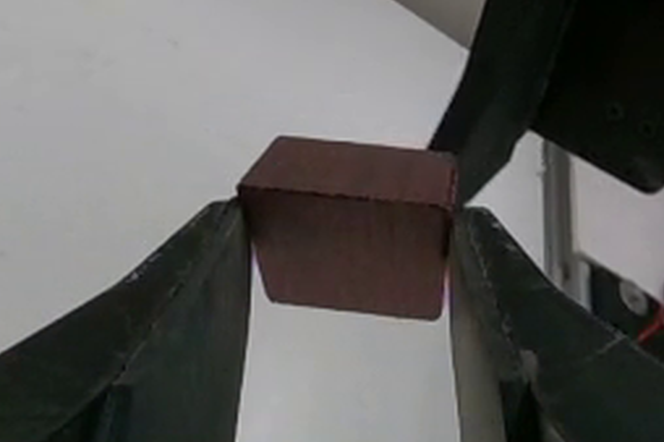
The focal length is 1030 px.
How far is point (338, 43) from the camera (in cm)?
74.0
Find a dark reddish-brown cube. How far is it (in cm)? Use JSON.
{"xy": [351, 218], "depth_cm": 14.5}
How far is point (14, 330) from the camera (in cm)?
45.8
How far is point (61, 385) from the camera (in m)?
0.08
